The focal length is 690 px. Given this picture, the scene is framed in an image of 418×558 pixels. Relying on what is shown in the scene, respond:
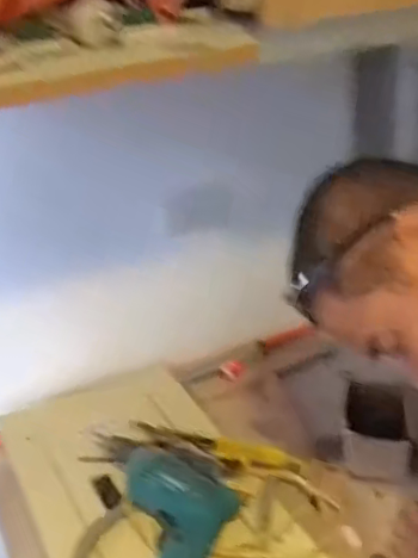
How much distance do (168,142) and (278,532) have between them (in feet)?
2.046

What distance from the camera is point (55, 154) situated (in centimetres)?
102.9

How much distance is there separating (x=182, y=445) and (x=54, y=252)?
36.3cm

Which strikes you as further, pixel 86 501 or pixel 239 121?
pixel 239 121

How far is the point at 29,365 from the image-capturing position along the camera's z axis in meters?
1.129

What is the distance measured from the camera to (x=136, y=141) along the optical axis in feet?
3.634

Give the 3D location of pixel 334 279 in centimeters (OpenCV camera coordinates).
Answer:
(11.3, 0.0, 62.0)

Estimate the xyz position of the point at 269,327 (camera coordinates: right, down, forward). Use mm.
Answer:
(113, 90, 1298)

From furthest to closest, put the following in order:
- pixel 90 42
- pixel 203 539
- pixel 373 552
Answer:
pixel 373 552 → pixel 203 539 → pixel 90 42

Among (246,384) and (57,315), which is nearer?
(57,315)

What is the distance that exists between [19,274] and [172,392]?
1.094 feet

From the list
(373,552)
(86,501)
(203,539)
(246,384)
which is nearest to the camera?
(203,539)

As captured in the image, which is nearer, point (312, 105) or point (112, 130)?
point (112, 130)

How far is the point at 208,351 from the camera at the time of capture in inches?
50.10

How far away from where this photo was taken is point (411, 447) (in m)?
0.984

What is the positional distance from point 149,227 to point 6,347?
0.305 metres

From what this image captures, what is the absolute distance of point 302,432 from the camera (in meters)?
1.192

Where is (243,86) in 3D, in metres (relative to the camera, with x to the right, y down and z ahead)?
(0.057, -0.325, 1.157)

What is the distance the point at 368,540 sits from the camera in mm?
931

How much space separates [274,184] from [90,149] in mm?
344

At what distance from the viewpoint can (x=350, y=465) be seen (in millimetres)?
1009

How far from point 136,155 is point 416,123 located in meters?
0.526

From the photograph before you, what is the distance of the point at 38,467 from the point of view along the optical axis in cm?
104.4
